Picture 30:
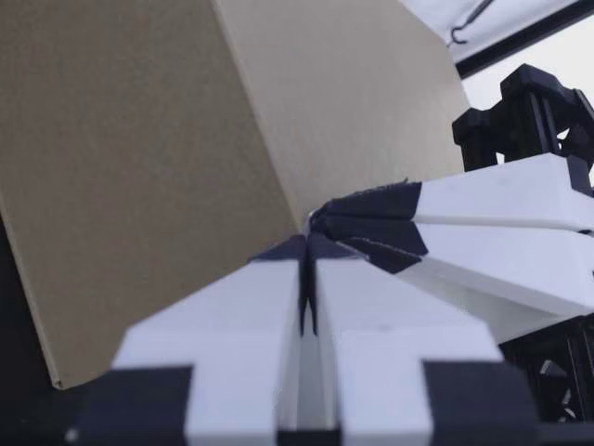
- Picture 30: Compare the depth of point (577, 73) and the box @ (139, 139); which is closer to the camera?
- The box @ (139, 139)
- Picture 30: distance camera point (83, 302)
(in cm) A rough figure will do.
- 21 cm
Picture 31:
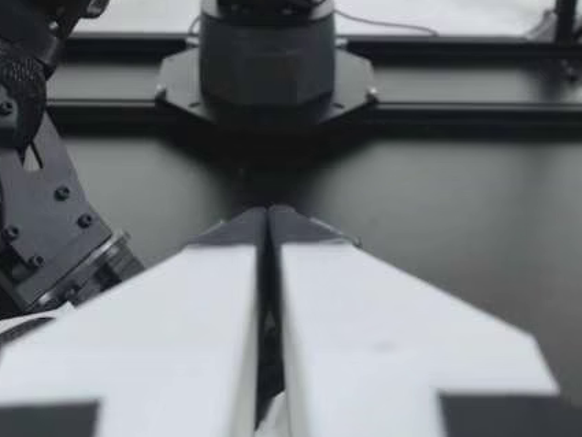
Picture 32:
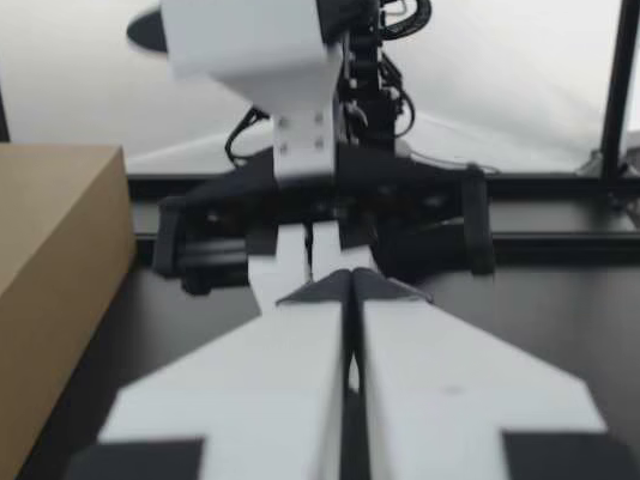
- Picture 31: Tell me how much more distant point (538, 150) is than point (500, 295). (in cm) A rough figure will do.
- 16 cm
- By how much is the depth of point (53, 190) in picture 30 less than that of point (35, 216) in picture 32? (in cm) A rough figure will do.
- 38 cm
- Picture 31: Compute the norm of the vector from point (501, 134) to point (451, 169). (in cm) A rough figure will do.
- 8 cm
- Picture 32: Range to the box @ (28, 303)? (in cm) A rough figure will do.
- 53 cm
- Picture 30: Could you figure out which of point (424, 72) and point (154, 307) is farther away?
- Point (424, 72)
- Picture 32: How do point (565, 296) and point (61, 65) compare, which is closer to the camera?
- Point (565, 296)
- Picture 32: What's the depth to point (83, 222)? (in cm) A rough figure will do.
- 64 cm
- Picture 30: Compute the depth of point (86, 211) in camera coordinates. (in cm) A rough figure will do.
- 21 cm
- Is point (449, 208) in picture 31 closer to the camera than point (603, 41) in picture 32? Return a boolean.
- True
